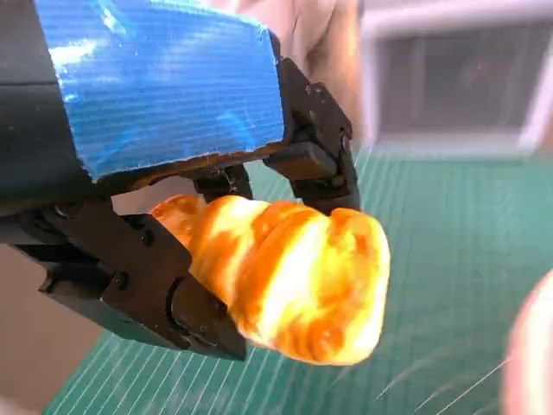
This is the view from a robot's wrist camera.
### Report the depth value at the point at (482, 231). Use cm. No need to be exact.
25 cm

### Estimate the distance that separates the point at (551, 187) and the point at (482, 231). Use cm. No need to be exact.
8 cm

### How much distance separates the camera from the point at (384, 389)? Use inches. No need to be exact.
7 in

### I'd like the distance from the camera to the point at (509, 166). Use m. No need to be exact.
0.30 m

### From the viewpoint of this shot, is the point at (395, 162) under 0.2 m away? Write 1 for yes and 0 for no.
0

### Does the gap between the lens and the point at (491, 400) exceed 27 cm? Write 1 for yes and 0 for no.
0

